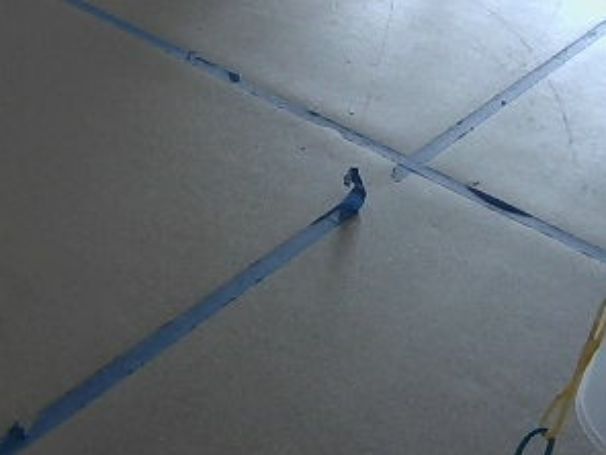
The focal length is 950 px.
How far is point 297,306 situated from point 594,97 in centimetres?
31.8

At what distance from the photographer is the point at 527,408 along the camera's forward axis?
39.5cm

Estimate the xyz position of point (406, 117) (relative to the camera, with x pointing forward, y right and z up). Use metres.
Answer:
(0.590, 0.065, 0.068)

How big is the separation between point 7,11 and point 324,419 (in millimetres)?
408

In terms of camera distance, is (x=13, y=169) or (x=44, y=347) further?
(x=13, y=169)

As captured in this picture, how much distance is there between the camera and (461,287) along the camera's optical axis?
45.5 cm

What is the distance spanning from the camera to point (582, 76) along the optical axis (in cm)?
66.8

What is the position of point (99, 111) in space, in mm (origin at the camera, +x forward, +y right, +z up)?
(554, -117, 67)

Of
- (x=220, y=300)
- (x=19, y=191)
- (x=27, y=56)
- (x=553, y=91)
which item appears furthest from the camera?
(x=553, y=91)

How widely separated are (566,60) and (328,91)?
200mm

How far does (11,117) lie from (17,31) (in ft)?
0.370

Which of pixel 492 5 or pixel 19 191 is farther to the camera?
pixel 492 5

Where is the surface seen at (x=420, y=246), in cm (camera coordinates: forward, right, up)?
(48.0, 5.9, -1.0)

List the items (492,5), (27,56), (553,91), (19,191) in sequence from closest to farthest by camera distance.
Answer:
(19,191), (27,56), (553,91), (492,5)

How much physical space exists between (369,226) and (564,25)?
352mm

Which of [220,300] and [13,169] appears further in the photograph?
[13,169]

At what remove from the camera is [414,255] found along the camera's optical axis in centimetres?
47.2

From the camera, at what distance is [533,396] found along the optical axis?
0.401 m

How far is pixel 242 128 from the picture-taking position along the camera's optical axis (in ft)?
1.824

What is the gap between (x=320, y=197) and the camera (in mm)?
506

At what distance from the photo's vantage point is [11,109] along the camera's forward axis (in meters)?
0.545

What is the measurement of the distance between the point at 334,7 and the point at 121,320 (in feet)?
1.273

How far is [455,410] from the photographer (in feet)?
1.280
